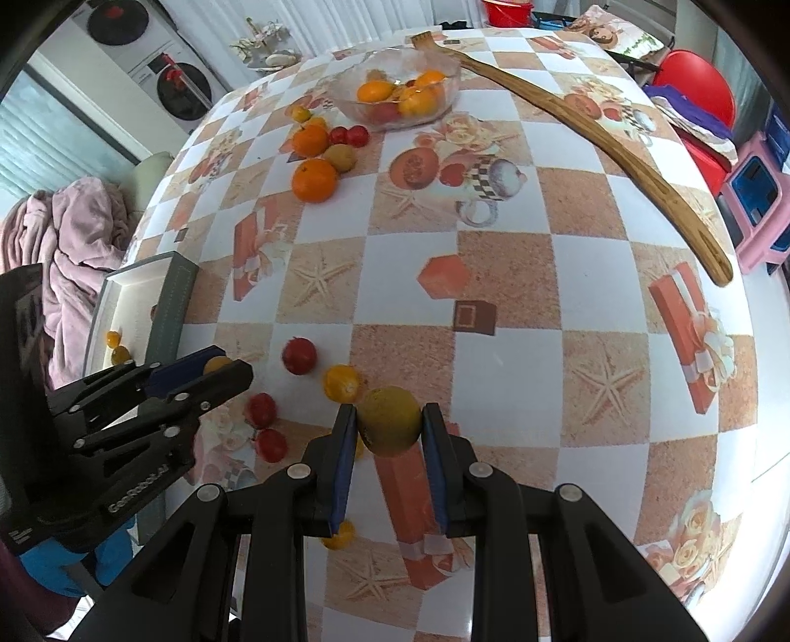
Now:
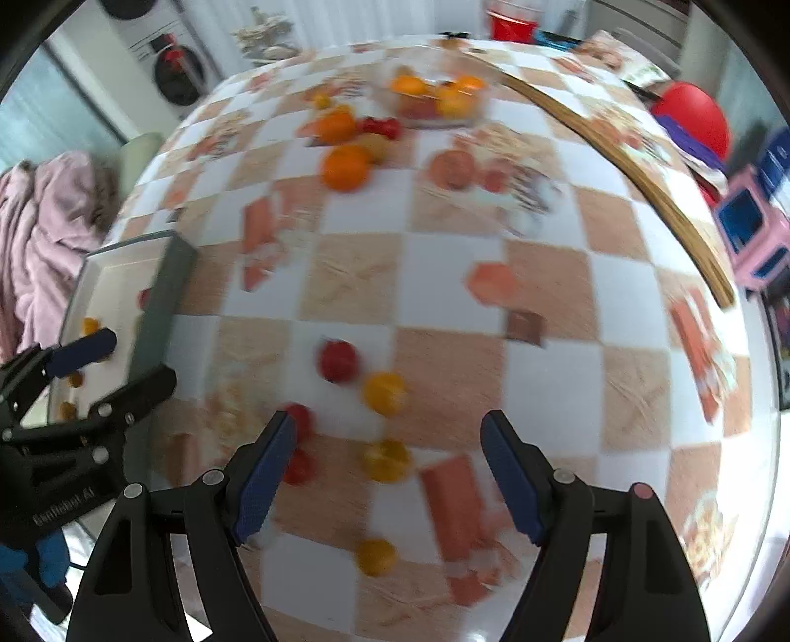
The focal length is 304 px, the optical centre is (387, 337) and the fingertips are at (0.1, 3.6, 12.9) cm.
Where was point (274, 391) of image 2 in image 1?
[257, 385]
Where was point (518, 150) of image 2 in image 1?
[481, 139]
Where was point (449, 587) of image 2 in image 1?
[406, 569]
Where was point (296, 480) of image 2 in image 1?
[268, 459]
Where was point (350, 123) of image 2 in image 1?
[322, 135]
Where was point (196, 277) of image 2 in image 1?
[198, 290]
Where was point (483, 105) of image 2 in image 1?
[446, 98]
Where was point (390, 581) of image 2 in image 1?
[352, 557]
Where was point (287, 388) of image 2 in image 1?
[266, 382]
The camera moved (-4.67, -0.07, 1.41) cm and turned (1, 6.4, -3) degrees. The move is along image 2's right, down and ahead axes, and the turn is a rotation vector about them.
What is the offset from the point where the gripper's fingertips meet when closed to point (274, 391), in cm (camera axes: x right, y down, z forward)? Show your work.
Match in image 1: (257, 385)
Lens distortion: too large to triangulate
Depth: about 17.5 cm
Right of the camera: about -6.9 cm
Down from the camera: about 3.3 cm
From the fingertips = (right, down, depth) - fingertips = (-6.9, 3.3, 17.5) - (0.1, 3.6, 12.9) = (-7.0, -0.3, 4.6) cm
Would closing now pinch that exact spot? no
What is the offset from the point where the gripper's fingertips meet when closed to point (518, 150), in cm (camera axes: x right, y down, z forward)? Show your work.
Match in image 1: (481, 139)
Lens distortion: too large to triangulate
Depth: about 20.6 cm
Right of the camera: about 11.2 cm
Down from the camera: about -15.9 cm
From the fingertips = (right, down, depth) - fingertips = (11.2, -15.9, 20.6) - (0.1, 3.6, 12.9) = (11.1, -19.5, 7.7) cm
Would closing now pinch that exact spot? no
